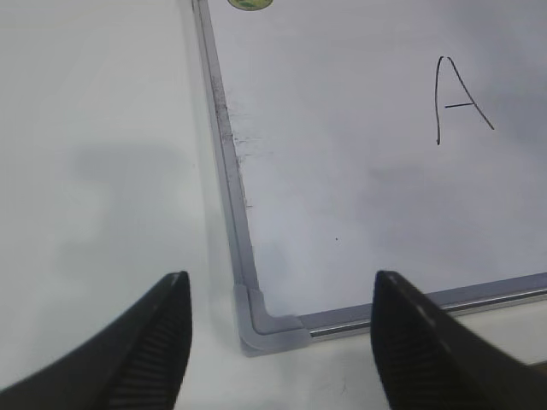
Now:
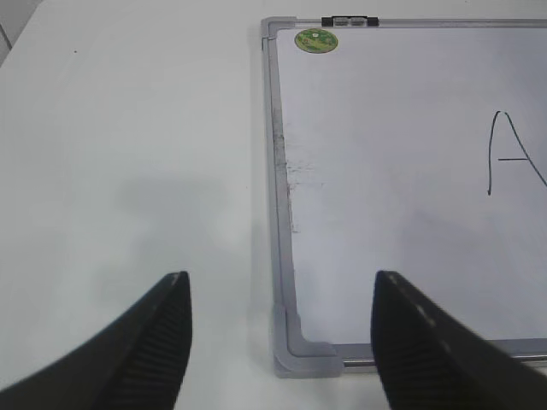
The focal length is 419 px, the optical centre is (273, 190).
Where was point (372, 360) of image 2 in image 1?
[337, 327]
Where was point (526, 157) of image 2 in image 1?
[471, 102]
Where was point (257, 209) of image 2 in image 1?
[207, 187]
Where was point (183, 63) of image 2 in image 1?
[107, 34]
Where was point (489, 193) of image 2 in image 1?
[438, 142]
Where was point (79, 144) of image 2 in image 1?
[0, 138]
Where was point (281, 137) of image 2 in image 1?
[224, 106]
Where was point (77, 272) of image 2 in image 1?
[18, 279]
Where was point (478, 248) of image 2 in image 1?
[431, 199]
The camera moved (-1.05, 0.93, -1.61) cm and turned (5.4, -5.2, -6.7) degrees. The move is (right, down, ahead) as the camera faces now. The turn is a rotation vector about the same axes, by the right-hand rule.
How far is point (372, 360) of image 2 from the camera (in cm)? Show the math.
Match in image 1: (337, 327)
Lens distortion: small
With the camera's turn undone = (337, 327) rotated by (-5.4, 5.2, 6.7) degrees = (360, 384)
Shift in y = 384 - 360 = 24 px
Pixels from centre = 384 - 190 = 194 px
Depth = (focal length * move down - pixels from centre * move ahead) / shift = (419 * 0.93 - 194 * (-1.61)) / 24 = (389.67 - (-312.34)) / 24 = 702.01 / 24 = 29.3 cm
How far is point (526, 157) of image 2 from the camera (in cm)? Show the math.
Match in image 1: (471, 102)
Lens distortion: small
With the camera's turn undone = (471, 102) rotated by (-5.4, 5.2, 6.7) degrees = (524, 166)
Shift in y = 166 - 157 = 9 px, too small to triangulate
Depth by eye ≈ 41.7 cm
